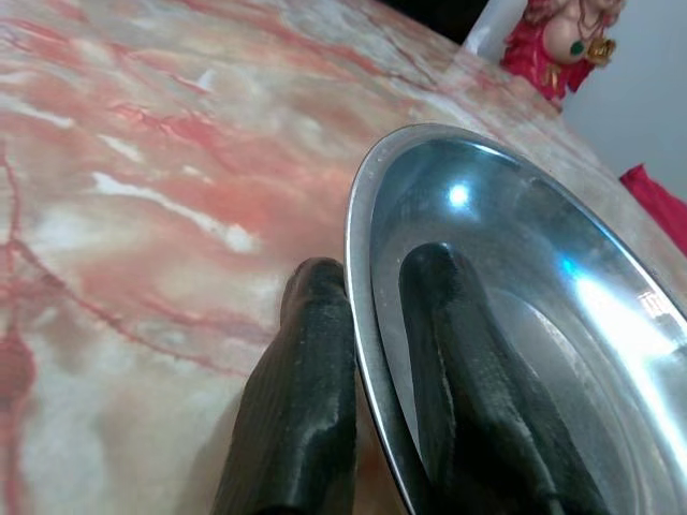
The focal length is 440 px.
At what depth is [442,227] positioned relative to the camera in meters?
0.176

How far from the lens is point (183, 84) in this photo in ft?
0.836

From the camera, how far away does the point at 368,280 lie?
92 mm

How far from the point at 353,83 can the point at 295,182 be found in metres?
0.191

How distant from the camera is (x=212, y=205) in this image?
19.3 centimetres

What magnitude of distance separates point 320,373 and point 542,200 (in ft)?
0.559

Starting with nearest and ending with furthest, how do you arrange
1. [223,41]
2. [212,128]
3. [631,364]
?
[631,364] < [212,128] < [223,41]

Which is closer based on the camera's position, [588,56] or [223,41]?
[223,41]

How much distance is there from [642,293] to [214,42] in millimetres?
313

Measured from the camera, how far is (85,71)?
8.81 inches

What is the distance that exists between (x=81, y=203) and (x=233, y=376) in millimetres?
90

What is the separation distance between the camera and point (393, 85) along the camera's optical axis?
0.426 m

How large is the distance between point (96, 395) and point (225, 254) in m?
0.072

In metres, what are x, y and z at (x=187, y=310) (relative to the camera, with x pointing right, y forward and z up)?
(-0.056, 0.150, -0.018)

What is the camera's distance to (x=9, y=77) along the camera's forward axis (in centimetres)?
19.6

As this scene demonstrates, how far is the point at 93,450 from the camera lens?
110mm

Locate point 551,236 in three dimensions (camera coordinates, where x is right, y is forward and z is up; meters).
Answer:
(0.094, 0.203, 0.011)

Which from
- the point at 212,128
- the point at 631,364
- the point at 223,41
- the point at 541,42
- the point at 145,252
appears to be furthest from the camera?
the point at 541,42

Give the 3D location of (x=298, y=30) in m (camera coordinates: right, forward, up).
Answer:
(-0.048, 0.422, 0.224)

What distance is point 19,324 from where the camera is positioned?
124 mm

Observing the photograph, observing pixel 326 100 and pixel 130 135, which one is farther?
pixel 326 100

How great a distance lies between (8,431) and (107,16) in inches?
10.58

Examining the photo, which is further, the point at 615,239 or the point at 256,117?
the point at 256,117
